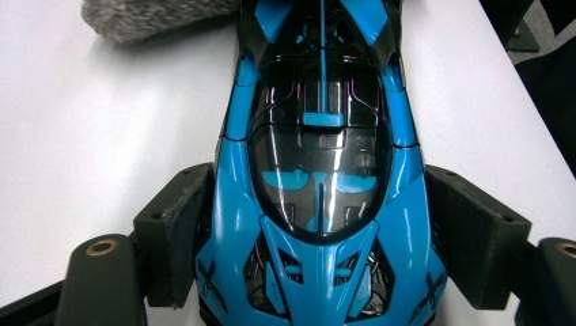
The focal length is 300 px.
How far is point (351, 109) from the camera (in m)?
0.083
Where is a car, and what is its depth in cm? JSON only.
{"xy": [318, 241], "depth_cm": 6.8}
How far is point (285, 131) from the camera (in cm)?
8.1
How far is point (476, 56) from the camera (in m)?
0.146
